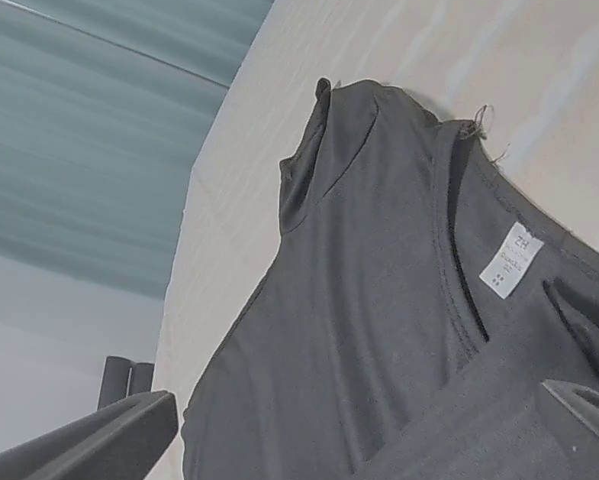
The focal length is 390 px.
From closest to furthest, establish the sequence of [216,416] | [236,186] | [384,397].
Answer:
[384,397]
[216,416]
[236,186]

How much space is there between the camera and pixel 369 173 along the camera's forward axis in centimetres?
29.2

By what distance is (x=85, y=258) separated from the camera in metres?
2.38

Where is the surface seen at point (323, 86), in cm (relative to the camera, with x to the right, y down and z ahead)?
(2.4, -16.5, 40.8)

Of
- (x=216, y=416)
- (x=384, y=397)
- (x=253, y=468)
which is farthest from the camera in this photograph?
(x=216, y=416)

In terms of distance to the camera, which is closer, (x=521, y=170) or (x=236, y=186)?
(x=521, y=170)

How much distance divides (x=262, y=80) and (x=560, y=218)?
83.4 cm

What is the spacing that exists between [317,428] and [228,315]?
29.8 cm

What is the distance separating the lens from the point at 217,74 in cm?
165.3

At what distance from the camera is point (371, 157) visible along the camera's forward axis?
0.30 meters

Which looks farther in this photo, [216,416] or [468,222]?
[216,416]

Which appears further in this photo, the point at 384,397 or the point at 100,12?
the point at 100,12

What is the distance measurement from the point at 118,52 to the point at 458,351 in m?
1.84

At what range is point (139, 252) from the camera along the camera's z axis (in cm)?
253.4

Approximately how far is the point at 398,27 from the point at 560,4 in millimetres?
181

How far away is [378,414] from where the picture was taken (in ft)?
0.71

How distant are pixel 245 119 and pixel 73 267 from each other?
6.743ft

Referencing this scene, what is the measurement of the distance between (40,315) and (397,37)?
8.558 ft

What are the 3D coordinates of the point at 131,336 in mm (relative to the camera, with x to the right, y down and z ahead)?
(-1066, 620, 2432)

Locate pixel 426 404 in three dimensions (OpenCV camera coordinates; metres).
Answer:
(0.062, 0.084, 0.187)

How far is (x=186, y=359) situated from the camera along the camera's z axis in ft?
2.44

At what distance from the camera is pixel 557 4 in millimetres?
166

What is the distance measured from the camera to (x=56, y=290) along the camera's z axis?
2.32 m
